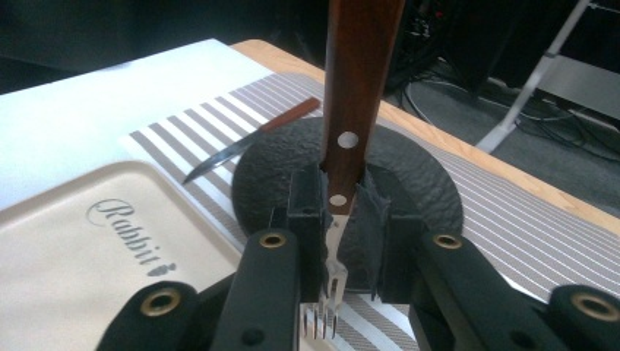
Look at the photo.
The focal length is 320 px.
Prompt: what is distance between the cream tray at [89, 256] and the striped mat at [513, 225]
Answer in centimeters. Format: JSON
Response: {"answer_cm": 37.2}

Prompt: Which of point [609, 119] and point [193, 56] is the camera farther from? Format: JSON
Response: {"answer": "point [609, 119]"}

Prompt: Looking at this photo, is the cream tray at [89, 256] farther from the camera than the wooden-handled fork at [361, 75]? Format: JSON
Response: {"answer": true}

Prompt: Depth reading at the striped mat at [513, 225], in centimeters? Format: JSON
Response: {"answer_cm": 30.6}

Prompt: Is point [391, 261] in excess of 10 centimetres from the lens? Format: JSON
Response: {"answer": false}

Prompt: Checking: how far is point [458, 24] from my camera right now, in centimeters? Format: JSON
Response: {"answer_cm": 171.0}

